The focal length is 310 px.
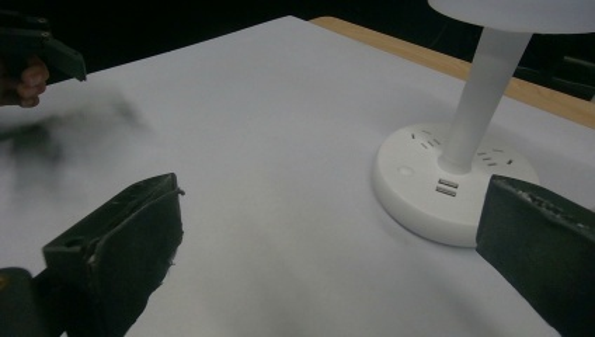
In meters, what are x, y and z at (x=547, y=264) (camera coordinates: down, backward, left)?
(0.022, -0.068, -0.057)

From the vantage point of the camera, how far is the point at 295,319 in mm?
184

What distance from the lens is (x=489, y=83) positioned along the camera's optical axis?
0.178 metres

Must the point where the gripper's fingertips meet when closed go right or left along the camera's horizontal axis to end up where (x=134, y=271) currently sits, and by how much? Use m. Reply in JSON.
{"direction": "left", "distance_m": 0.044}

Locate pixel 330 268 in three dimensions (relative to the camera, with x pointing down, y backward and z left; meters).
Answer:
(0.068, -0.206, -0.023)

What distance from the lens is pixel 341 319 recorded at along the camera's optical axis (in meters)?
0.182

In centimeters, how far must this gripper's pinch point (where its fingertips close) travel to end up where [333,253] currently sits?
11.7

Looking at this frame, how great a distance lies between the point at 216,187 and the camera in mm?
267

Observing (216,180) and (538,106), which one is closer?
(216,180)

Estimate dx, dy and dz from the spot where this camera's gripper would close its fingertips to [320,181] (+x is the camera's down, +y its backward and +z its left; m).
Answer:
(0.005, -0.154, -0.012)

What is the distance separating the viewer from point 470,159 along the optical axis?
0.712 ft

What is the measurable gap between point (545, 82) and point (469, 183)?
1571 millimetres

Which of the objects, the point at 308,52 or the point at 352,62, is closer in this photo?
the point at 352,62

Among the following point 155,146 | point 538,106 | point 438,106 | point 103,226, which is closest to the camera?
point 103,226

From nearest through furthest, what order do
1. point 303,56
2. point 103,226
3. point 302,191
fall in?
1. point 103,226
2. point 302,191
3. point 303,56

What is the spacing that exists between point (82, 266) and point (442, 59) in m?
0.527

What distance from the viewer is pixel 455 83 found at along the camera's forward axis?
1.240 feet

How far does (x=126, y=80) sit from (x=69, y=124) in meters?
0.105

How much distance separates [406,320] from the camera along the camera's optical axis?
0.591 feet

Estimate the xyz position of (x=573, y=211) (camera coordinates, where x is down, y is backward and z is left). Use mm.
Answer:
(10, -67, -61)

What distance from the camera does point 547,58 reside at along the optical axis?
1357 millimetres

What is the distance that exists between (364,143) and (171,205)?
0.801 ft

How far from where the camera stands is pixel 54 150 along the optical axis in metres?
0.315

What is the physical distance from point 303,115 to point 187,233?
0.178 meters

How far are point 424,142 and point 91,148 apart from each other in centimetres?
32.5

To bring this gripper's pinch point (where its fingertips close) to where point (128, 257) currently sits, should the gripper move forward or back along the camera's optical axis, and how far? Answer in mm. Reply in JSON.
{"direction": "back", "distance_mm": 48}

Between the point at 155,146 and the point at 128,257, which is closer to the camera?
the point at 128,257
